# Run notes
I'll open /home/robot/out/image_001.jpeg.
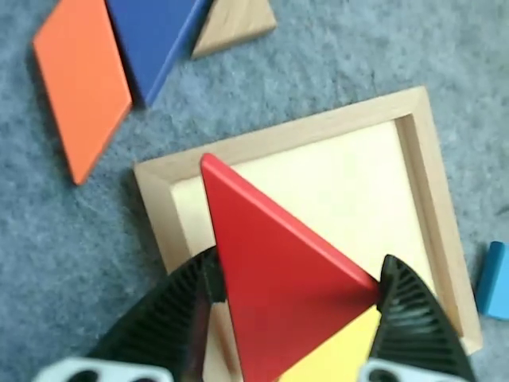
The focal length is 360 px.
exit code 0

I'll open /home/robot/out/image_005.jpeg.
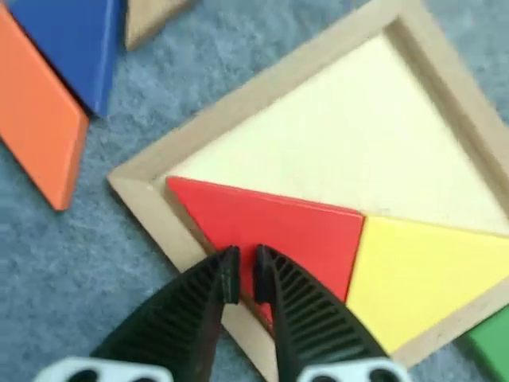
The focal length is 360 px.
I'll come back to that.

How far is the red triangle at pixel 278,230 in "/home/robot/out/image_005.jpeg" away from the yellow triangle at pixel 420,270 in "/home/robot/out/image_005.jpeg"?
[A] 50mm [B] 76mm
[A]
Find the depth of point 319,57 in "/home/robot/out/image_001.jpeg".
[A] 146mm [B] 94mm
[A]
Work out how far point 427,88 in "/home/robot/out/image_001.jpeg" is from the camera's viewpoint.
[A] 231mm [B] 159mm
[B]
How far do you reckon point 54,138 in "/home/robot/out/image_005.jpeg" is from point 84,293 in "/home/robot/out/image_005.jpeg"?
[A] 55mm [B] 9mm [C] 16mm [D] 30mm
[A]
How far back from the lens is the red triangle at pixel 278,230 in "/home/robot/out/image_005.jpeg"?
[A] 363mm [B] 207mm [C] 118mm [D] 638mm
[C]
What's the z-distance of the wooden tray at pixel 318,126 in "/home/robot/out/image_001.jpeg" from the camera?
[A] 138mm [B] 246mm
[A]
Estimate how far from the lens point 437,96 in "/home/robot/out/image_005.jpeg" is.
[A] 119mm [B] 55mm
[A]
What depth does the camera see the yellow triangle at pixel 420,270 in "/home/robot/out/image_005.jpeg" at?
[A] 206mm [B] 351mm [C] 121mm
[C]
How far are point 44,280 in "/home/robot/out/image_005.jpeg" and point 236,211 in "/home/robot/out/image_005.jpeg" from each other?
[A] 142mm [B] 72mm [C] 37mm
[B]
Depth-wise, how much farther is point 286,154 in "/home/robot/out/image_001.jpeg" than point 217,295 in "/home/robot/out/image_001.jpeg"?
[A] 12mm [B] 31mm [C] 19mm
[B]
